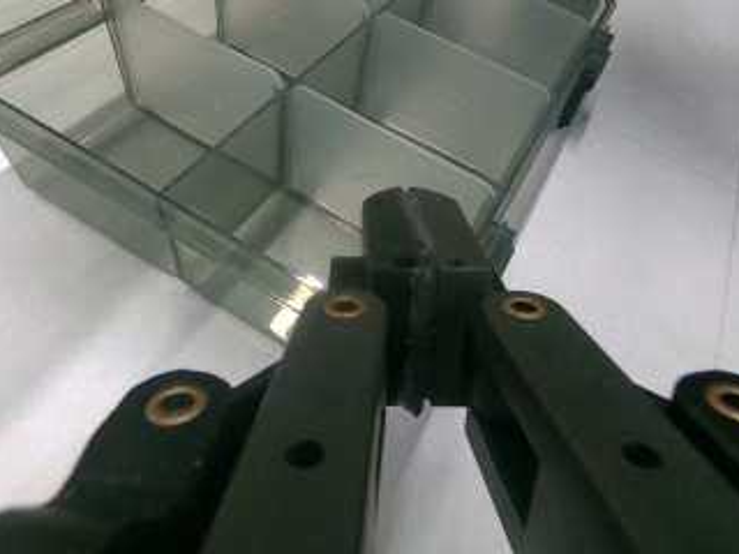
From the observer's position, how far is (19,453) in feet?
0.374

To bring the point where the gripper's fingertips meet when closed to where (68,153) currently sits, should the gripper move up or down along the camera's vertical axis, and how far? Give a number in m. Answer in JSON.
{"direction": "up", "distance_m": 0.023}

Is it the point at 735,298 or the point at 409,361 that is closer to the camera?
the point at 409,361

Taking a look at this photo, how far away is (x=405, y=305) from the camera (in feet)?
0.265

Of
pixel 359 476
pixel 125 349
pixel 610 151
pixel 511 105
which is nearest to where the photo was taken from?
pixel 359 476

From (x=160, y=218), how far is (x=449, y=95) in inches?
4.02

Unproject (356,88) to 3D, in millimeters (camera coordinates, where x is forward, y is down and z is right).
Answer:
(176, -66, -4)

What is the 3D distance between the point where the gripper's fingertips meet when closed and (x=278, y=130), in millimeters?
58

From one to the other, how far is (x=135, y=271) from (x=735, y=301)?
19.8 centimetres

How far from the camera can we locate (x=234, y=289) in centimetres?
12.8

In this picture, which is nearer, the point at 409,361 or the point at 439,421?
the point at 409,361

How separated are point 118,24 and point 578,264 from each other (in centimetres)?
16.4

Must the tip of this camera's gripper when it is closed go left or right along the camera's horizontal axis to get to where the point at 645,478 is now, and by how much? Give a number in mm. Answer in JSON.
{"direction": "right", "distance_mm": 20}

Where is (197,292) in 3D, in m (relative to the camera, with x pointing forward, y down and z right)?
(0.142, 0.004, -0.049)

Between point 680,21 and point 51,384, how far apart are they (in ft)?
1.136

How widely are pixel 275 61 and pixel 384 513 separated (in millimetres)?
162

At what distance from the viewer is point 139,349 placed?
132 mm

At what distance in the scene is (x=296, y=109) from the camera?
13.7 cm

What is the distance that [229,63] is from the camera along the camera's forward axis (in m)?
0.138

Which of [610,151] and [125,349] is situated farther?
[610,151]

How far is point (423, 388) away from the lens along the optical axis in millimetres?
86

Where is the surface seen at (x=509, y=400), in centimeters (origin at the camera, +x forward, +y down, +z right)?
(6.4, 1.6, 1.8)

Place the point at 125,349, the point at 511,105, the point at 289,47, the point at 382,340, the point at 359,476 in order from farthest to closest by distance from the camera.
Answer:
1. the point at 289,47
2. the point at 511,105
3. the point at 125,349
4. the point at 382,340
5. the point at 359,476

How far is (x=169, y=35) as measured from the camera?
0.141 meters

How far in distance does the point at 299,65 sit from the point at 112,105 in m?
0.067

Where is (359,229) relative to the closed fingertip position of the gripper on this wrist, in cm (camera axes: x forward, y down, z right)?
(5.4, -1.1, -0.9)

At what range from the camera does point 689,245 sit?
0.607 ft
